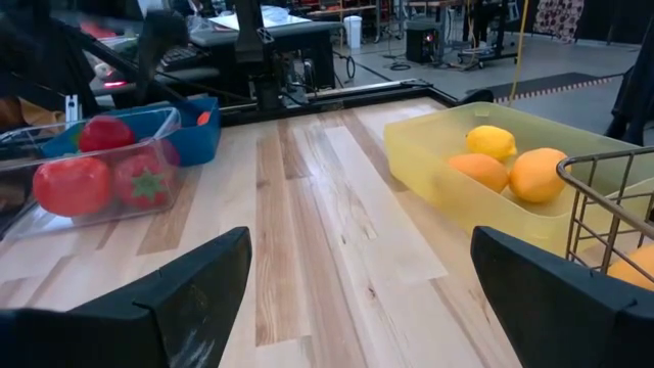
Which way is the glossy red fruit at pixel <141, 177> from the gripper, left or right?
left
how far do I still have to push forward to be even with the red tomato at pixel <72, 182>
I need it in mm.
273
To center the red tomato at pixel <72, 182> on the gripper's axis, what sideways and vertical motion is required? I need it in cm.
left 32.3 / down 7.7
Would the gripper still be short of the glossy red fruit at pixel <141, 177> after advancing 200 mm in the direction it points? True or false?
true
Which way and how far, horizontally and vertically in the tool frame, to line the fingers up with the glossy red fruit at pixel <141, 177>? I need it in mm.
left 247 / down 76
